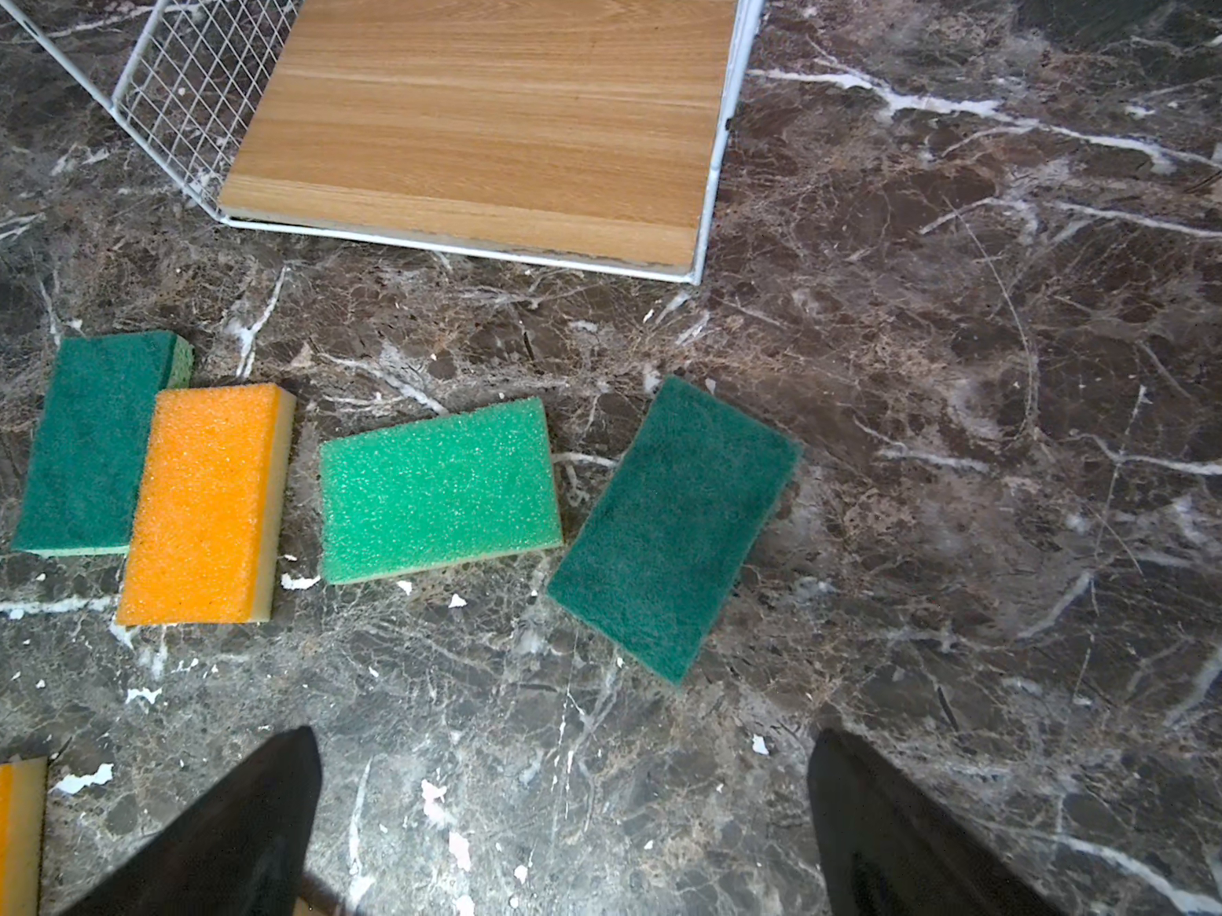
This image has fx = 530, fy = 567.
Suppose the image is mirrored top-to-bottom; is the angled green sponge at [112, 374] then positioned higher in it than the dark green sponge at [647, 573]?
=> No
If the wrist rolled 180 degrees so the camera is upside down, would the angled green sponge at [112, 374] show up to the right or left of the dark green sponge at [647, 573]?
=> Right
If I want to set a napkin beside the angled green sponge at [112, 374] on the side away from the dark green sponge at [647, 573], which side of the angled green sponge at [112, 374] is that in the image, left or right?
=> Left
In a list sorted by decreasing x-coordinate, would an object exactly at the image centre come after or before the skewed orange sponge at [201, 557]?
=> Before
